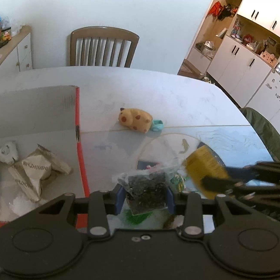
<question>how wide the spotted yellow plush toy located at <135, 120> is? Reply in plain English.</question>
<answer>1.9 inches wide.</answer>
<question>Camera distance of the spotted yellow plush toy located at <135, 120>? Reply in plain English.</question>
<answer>The camera is 13.3 inches from the spotted yellow plush toy located at <135, 120>.</answer>
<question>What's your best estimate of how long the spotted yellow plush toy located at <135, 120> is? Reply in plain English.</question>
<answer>Probably 2.9 inches.</answer>
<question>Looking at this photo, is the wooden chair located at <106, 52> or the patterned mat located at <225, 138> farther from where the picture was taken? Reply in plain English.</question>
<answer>That would be the wooden chair.</answer>
